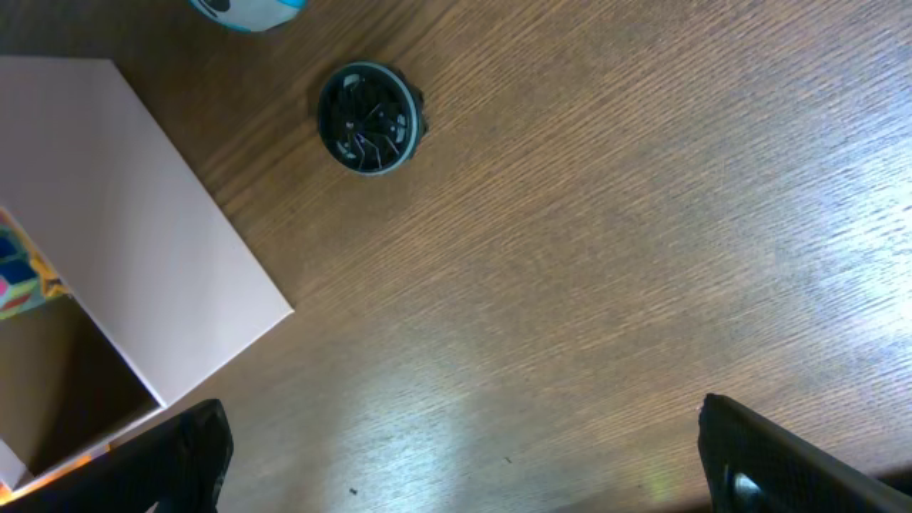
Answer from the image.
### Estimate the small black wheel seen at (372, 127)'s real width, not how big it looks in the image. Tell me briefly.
Measured across, the small black wheel seen at (372, 127) comes to 5.3 cm.

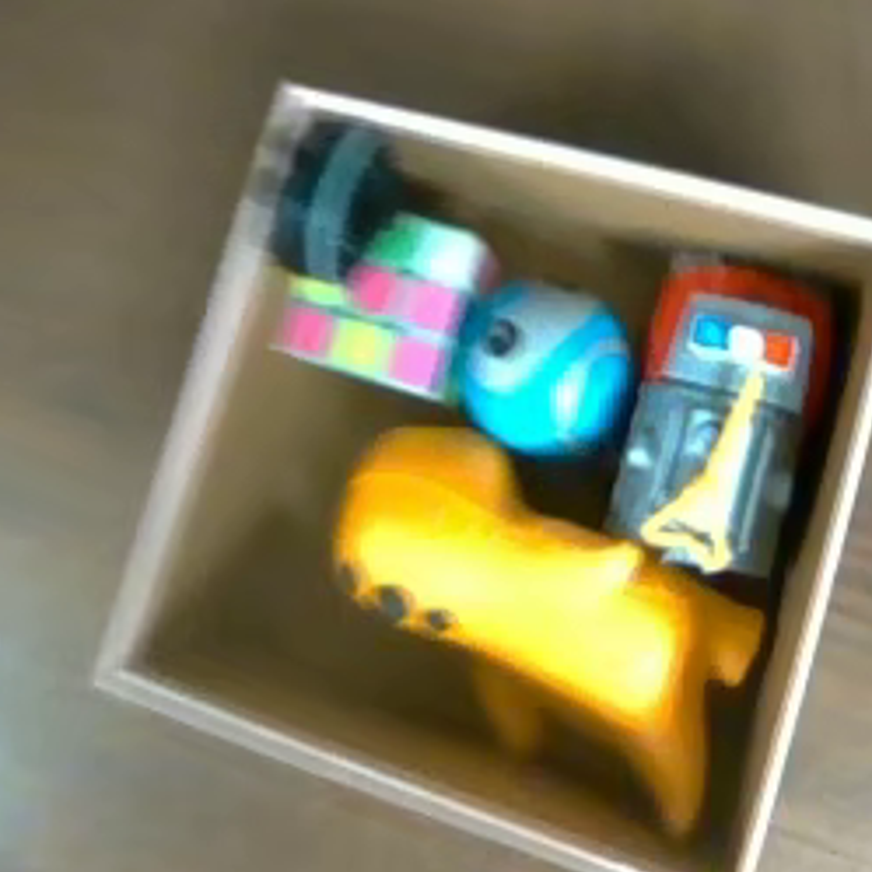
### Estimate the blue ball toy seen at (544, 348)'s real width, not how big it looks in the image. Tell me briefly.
Measured across, the blue ball toy seen at (544, 348) comes to 5.5 cm.

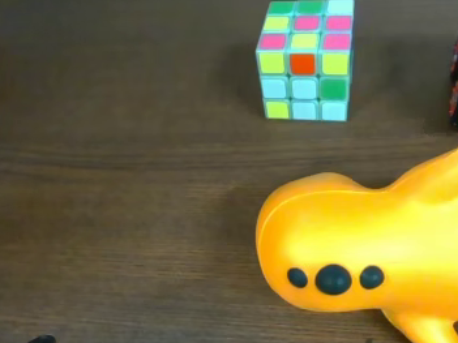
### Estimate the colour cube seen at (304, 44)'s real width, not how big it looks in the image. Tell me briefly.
Measured across, the colour cube seen at (304, 44) comes to 5.6 cm.

